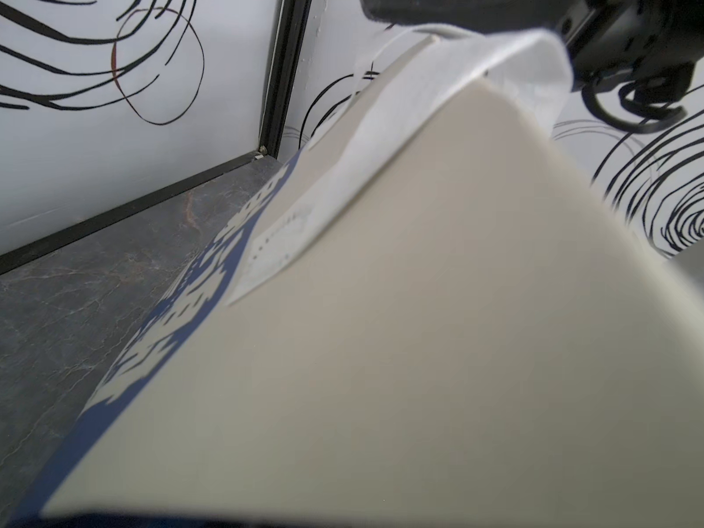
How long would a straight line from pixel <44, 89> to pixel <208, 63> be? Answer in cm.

My estimate is 19.3 cm.

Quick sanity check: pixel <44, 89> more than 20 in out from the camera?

No

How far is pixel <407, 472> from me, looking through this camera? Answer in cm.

About 4.6 cm from the camera.

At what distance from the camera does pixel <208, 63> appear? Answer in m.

Pixel <208, 63> sits about 0.394 m away.

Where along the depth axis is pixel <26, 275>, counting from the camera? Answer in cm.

It's roughly 25.3 cm from the lens.

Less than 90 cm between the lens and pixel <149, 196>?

Yes

